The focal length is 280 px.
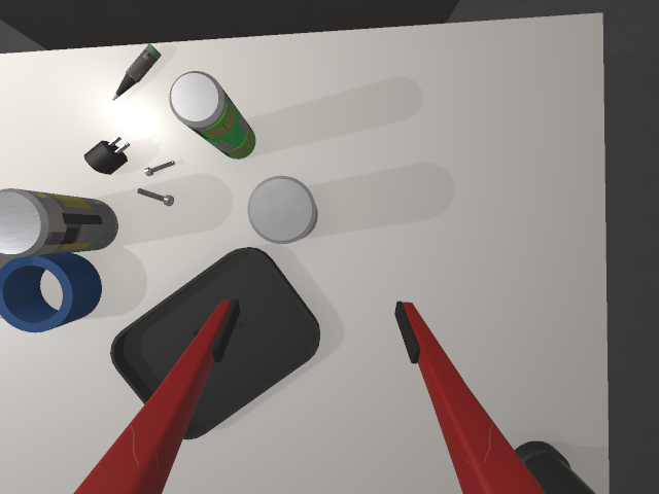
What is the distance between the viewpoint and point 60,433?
1.390 ft

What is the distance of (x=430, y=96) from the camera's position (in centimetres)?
40.2

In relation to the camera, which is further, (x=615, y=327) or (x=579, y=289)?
(x=615, y=327)

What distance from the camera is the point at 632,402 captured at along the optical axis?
42.97 inches

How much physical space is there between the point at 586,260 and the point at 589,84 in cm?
25.7

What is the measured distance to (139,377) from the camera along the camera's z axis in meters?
0.416

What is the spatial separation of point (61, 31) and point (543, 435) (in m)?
1.465

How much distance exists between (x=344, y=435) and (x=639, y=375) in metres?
1.365

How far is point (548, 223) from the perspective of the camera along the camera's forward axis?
41.7 centimetres

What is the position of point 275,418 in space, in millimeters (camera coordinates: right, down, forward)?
(-83, 263, 429)

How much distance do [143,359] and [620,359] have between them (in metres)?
1.572

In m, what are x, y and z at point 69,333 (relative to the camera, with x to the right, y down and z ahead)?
(-0.385, 0.129, 0.414)

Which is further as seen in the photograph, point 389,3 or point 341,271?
point 389,3

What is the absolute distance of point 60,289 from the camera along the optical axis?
410 mm

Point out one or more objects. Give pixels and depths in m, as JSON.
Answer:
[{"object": "tray", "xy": [253, 345], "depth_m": 0.418}, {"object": "charger", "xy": [106, 156], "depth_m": 0.367}, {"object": "marker", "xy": [138, 69], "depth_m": 0.377}, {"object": "bolt", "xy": [166, 199], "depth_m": 0.389}, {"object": "can", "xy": [282, 210], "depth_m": 0.299}]

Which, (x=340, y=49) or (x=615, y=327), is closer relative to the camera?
(x=340, y=49)

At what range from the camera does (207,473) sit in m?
0.432

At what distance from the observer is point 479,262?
41.9 centimetres
